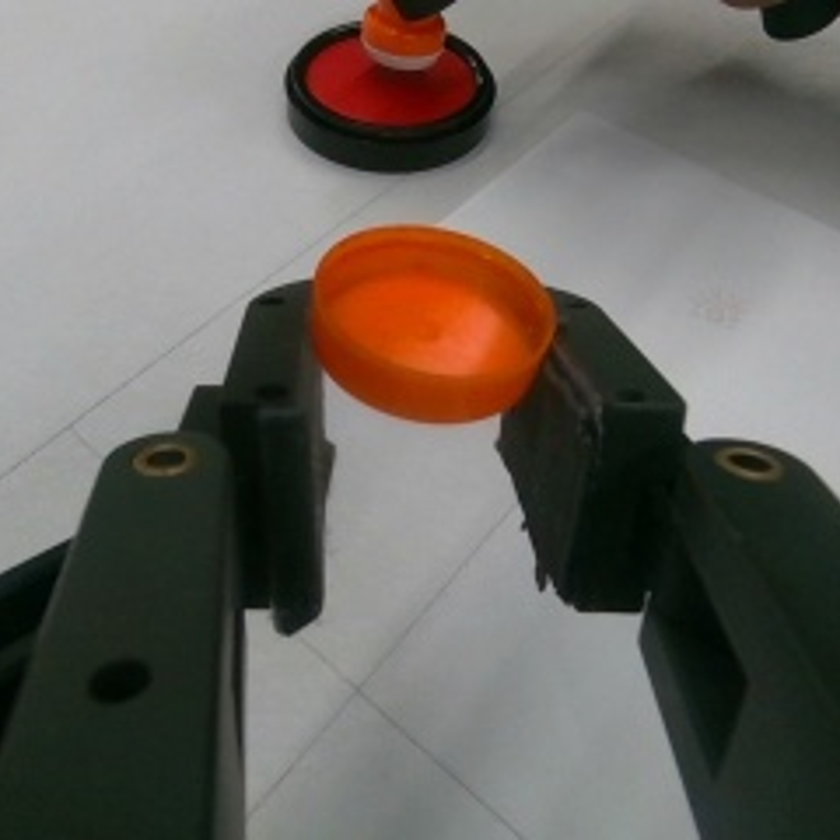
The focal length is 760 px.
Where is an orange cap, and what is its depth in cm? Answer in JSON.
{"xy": [432, 320], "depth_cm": 10.6}
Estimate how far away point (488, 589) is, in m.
0.16
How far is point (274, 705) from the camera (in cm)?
14.7
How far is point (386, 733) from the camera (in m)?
0.14
